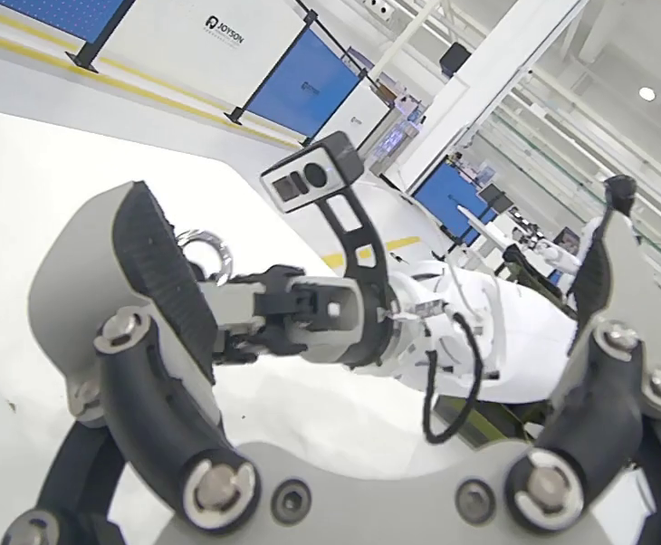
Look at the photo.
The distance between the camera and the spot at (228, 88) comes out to 339 centimetres.
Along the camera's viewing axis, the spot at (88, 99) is 212 centimetres out.
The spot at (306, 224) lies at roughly 293 centimetres from the camera.
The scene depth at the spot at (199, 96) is 327 centimetres.
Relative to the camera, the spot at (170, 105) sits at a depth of 280 centimetres.
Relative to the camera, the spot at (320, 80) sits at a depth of 410 centimetres.
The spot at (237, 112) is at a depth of 367 centimetres.
